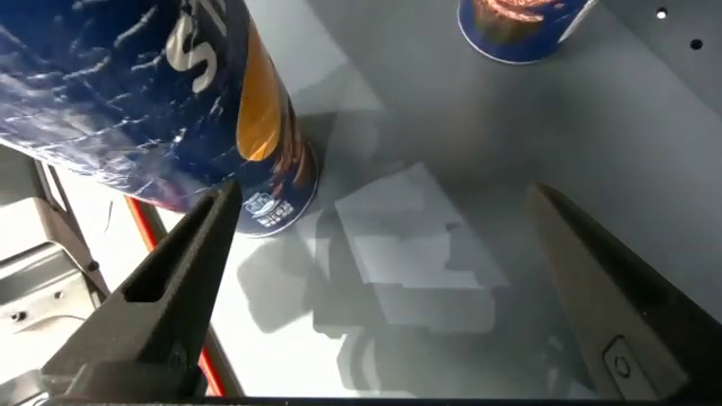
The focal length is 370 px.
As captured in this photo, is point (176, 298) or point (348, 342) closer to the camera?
point (176, 298)

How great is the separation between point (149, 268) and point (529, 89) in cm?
21.8

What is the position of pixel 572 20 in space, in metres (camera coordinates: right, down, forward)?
(0.108, -0.093, 0.185)

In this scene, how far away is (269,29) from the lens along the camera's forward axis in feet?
0.79

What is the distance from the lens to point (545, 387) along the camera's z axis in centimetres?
17.7

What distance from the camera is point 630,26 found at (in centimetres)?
21.9

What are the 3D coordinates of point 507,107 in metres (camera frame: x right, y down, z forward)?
(0.087, -0.057, 0.217)

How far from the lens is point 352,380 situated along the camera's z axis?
183 mm

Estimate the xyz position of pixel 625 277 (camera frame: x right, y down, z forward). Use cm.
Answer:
(6.0, 1.7, 8.2)

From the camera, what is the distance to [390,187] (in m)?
0.21

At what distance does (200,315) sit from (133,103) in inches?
2.00

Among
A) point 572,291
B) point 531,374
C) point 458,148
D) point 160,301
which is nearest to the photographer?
point 160,301

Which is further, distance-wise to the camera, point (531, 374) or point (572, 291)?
point (531, 374)

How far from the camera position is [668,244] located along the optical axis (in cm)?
18.7

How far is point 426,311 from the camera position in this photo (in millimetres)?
190

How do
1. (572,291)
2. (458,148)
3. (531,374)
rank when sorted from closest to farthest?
(572,291)
(531,374)
(458,148)

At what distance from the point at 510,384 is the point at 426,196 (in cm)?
10.3

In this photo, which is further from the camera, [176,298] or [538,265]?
[538,265]

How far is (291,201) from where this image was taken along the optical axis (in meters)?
0.17

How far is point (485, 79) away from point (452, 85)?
0.02 metres

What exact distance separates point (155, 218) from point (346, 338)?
12.5 centimetres

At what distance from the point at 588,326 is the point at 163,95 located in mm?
113

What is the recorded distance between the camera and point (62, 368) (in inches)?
2.43
